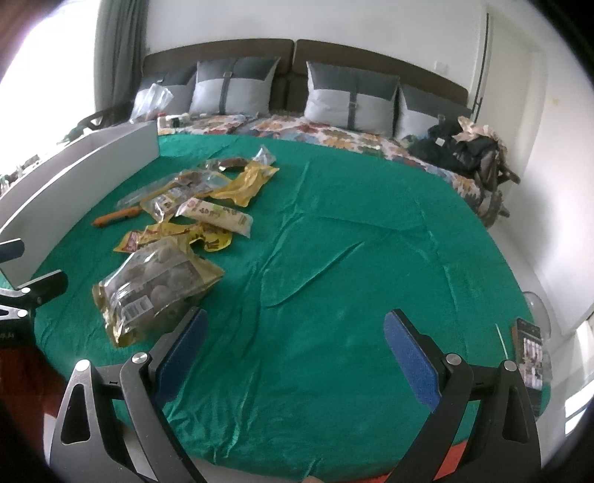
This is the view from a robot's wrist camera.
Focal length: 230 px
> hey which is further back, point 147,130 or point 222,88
point 222,88
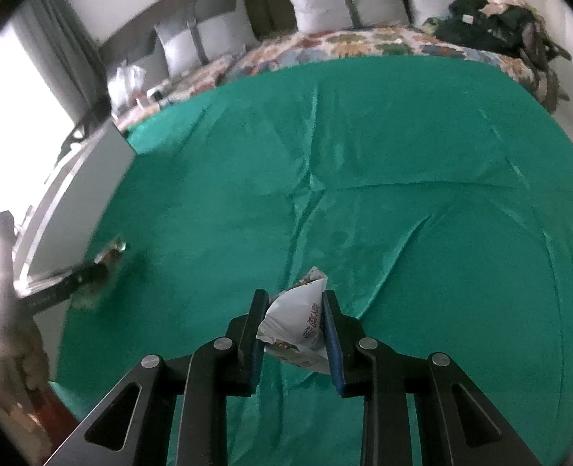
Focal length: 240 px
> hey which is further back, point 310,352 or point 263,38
point 263,38
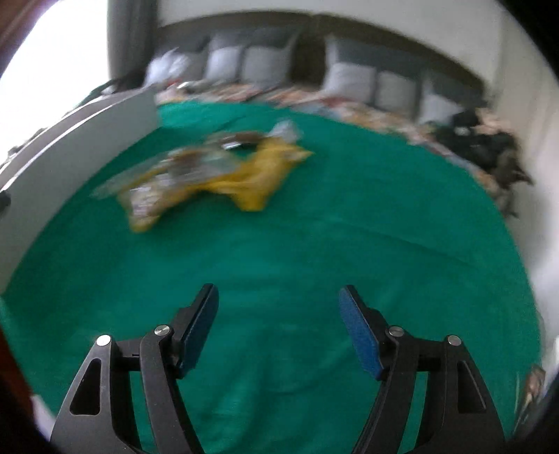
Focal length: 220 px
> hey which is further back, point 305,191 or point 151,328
point 305,191
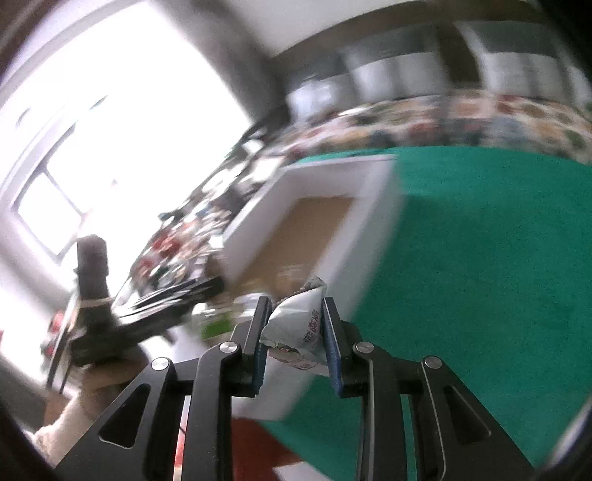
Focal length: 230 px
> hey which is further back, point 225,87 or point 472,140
point 225,87
